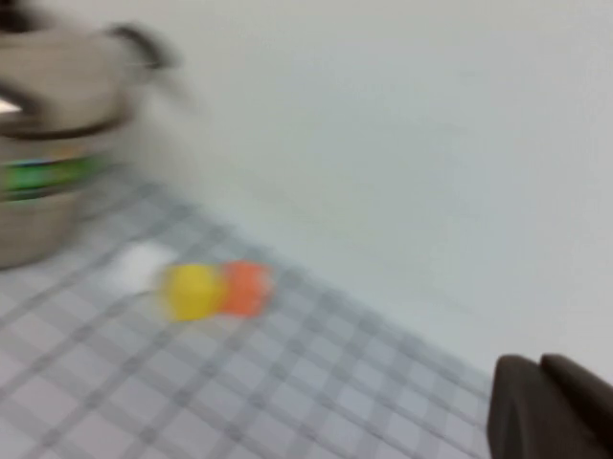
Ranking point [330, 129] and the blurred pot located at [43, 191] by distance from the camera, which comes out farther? point [330, 129]
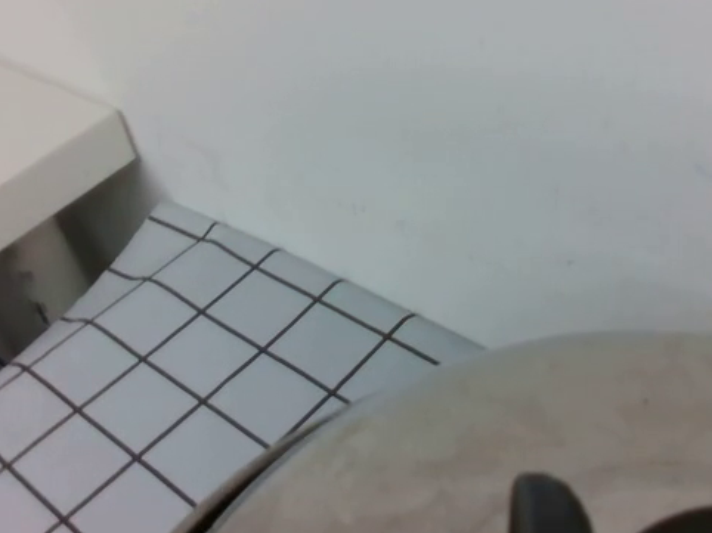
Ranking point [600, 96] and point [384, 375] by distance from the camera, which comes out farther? point [384, 375]
